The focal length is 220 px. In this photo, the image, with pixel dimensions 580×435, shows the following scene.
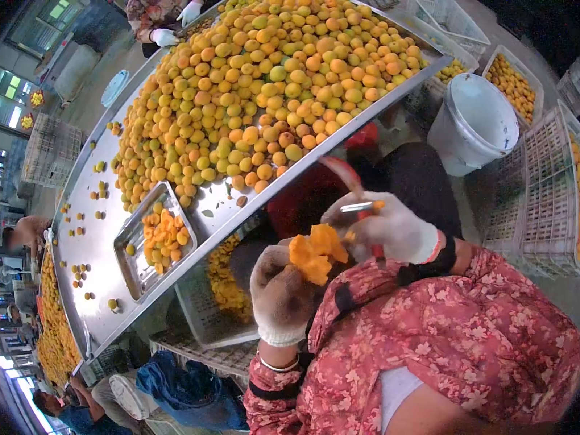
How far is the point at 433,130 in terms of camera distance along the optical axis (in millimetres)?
742

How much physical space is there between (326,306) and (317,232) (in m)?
0.246

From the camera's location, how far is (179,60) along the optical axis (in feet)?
1.427

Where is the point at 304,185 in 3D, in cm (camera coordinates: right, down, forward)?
(4.3, -9.8, 67.4)

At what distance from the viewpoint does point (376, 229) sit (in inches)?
8.22

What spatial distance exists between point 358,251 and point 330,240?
0.209 ft

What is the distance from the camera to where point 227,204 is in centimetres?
55.9

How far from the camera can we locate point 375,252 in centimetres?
28.0

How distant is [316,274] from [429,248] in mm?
145

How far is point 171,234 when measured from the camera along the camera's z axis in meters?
0.557

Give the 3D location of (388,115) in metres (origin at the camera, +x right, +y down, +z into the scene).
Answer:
(0.448, -0.463, 0.860)

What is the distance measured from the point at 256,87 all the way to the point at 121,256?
71.9 centimetres

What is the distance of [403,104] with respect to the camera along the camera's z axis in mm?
796

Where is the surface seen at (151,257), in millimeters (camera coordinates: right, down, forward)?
(-423, 121, 576)

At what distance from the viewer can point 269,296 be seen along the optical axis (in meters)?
0.217

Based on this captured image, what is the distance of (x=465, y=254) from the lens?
0.230m

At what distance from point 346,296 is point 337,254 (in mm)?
167
